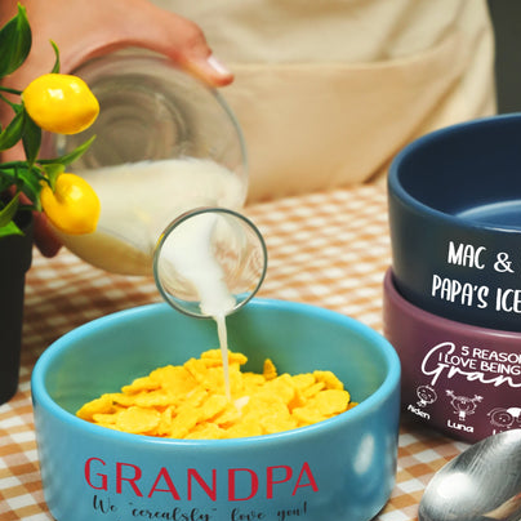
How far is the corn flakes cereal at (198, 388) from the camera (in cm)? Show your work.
Edge pixels: (82, 405), (355, 404)
True size ≈ 12.4 cm
Size in the image = √((355 − 82)² + (405 − 404)²) = 273 px
Focal length ≈ 1850 px
Distance from the camera = focal length × true size / size in the image = 1850 × 12.4 / 273 = 84.0 cm
